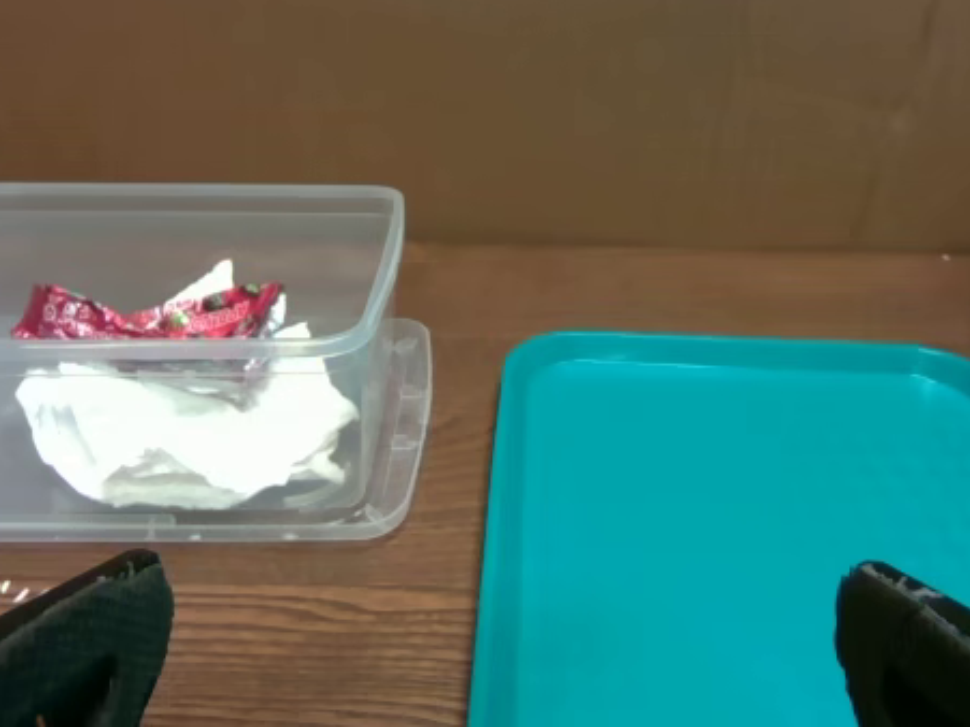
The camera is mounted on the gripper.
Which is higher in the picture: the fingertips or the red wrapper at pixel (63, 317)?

the red wrapper at pixel (63, 317)

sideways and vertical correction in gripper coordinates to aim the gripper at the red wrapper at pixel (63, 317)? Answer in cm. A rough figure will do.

22 cm to the left; 7 cm down

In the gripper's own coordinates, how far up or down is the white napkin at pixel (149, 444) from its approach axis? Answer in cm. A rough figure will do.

10 cm down

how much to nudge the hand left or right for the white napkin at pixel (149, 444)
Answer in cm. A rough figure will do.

16 cm to the left

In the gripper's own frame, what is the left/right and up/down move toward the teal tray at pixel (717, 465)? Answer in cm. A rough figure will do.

11 cm to the right; 15 cm down

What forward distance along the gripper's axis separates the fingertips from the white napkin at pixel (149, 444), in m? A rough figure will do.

0.18 m

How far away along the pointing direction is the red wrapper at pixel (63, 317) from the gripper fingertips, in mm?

247 mm

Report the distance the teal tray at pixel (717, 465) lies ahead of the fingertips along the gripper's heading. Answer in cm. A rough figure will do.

23 cm

